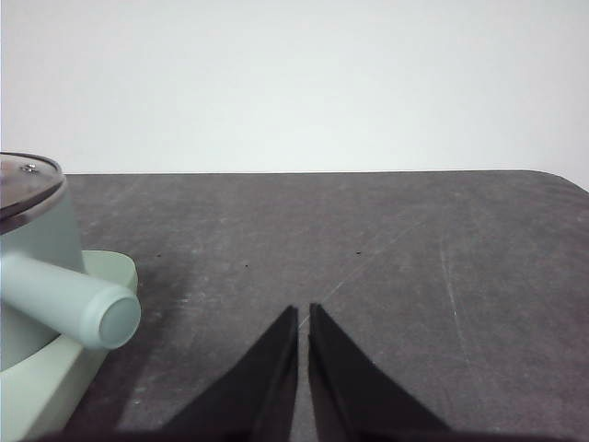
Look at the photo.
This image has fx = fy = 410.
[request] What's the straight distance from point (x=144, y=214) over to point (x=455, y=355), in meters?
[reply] They're about 0.43 meters apart.
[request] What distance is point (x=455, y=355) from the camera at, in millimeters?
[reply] Looks like 324 millimeters.
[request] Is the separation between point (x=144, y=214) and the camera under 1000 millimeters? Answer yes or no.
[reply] yes
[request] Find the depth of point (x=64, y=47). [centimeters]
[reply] 64 centimeters.
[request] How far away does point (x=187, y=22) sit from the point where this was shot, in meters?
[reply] Depth: 0.63 meters.
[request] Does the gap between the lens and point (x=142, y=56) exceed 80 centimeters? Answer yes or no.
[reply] no
